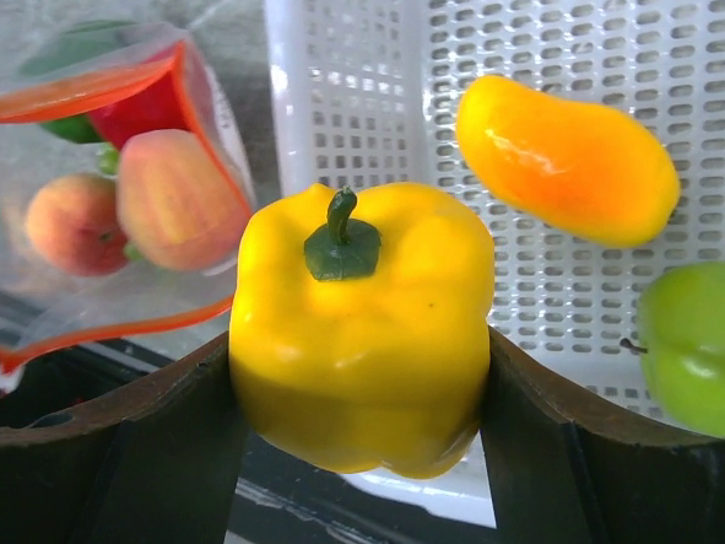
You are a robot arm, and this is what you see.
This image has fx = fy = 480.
* **the white basket seen at (347,93) distance from viewpoint (cm):** 25.1
* **point (677,233) depth value (cm):** 25.5
* **depth of point (501,118) (cm):** 23.4
